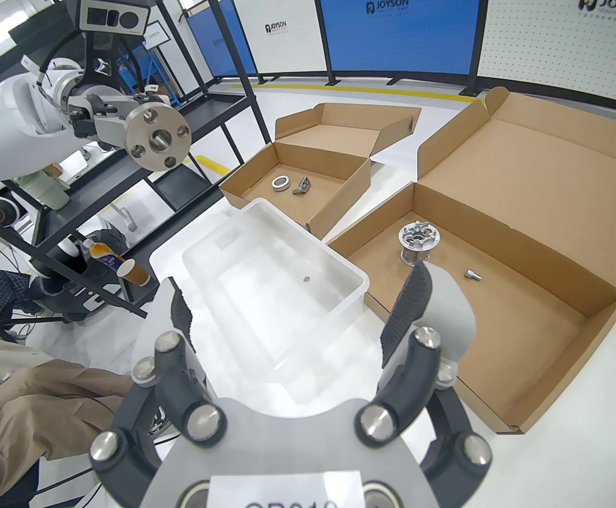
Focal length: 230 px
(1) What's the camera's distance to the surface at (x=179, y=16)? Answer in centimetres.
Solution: about 302.5 cm
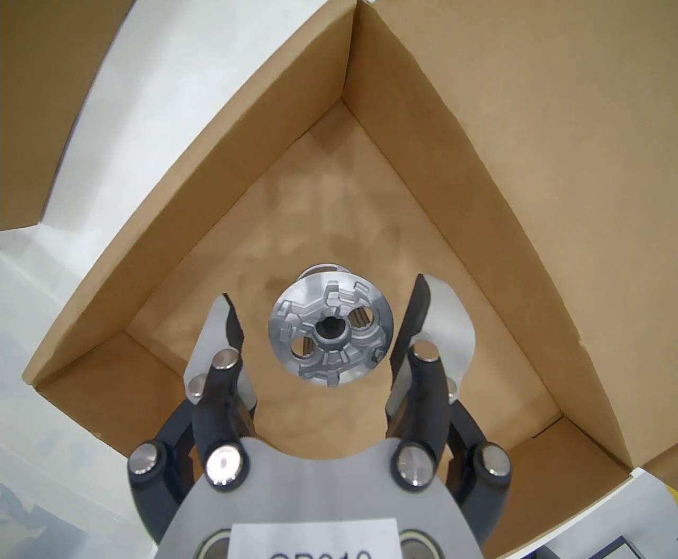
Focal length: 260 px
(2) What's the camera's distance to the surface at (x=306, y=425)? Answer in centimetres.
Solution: about 20.8 cm
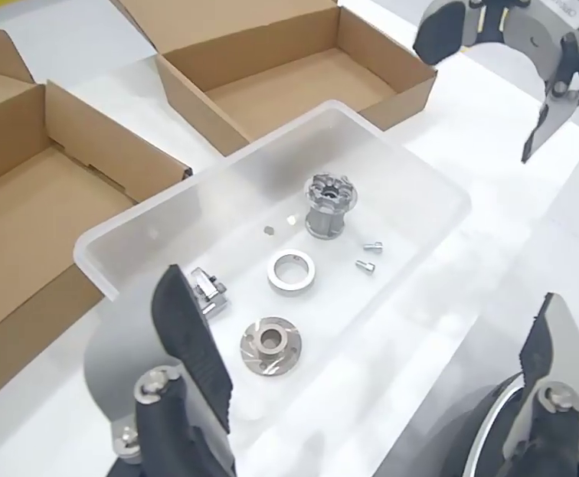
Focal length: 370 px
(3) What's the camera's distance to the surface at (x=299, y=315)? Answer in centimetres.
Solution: about 37.5 cm
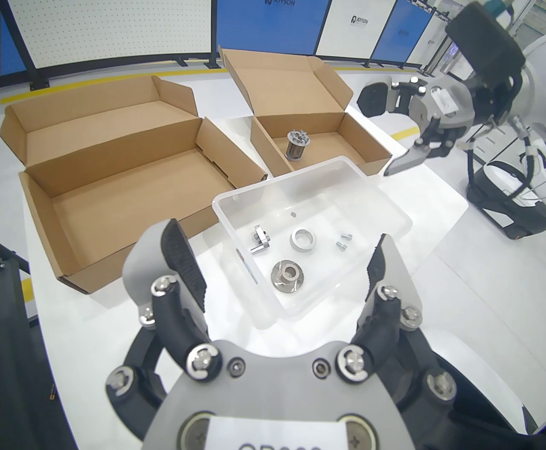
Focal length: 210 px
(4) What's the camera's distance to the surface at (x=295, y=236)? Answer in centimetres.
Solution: about 41.0 cm
